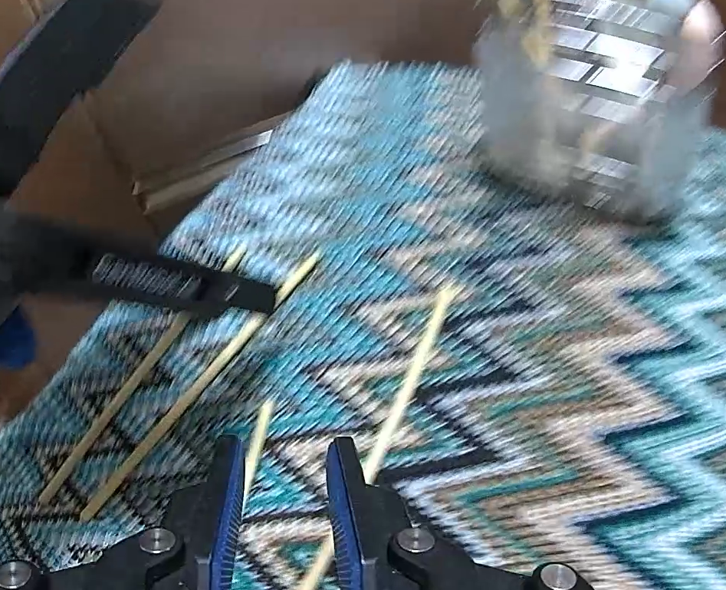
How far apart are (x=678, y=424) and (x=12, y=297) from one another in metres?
0.262

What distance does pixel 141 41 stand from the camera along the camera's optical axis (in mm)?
348

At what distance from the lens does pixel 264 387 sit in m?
0.222

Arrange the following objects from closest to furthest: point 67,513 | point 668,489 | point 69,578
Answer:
point 69,578
point 668,489
point 67,513

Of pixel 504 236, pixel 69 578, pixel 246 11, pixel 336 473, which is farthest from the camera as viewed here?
pixel 246 11

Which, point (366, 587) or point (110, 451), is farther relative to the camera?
point (110, 451)

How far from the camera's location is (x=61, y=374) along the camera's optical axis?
0.243 metres

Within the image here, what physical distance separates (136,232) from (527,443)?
45.6 centimetres

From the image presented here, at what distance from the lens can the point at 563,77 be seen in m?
0.223

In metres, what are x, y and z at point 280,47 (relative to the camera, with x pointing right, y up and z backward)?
(-0.070, 0.239, -0.406)

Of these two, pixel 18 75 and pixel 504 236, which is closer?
pixel 18 75

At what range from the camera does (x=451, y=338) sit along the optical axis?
228mm

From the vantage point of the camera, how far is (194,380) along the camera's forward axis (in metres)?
0.231

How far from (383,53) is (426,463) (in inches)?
16.28

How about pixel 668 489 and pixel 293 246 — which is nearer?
pixel 668 489

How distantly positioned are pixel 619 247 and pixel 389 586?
24.7 cm

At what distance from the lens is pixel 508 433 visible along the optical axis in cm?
19.3

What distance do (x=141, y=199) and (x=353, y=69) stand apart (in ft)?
0.851

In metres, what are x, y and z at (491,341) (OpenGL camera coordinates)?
(0.063, -0.022, -0.224)

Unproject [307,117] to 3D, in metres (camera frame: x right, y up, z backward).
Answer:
(-0.045, 0.156, -0.391)

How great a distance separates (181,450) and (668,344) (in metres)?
0.251

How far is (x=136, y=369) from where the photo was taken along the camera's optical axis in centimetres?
23.9

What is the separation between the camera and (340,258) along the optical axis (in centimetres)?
27.3
